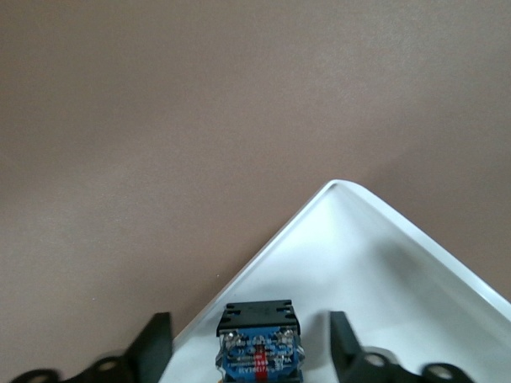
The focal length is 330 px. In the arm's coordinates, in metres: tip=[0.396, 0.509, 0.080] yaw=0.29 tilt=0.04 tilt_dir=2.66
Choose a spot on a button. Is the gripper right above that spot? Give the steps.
Button: pixel (257, 354)
Where the gripper would land: (250, 321)
Offset right in the picture: about 0.005 m
Offset up in the picture: about 0.000 m
Picture right, in the arm's axes = (cos(yaw), sin(yaw)) = (cos(0.29), sin(0.29)) = (0.958, 0.286)
Picture up, in the arm's axes = (-sin(yaw), cos(yaw)) = (-0.286, 0.958)
Move = offset right * picture right + offset up * picture up = 0.005 * (0.958, 0.286) + 0.000 * (-0.286, 0.958) = (0.005, 0.001) m
New position = tip + move = (0.396, 0.509) + (0.005, 0.001) = (0.401, 0.510) m
Length of the move = sqrt(0.005^2 + 0.001^2) = 0.005 m
Lined up (within 0.02 m)? 0.005 < 0.02, so yes
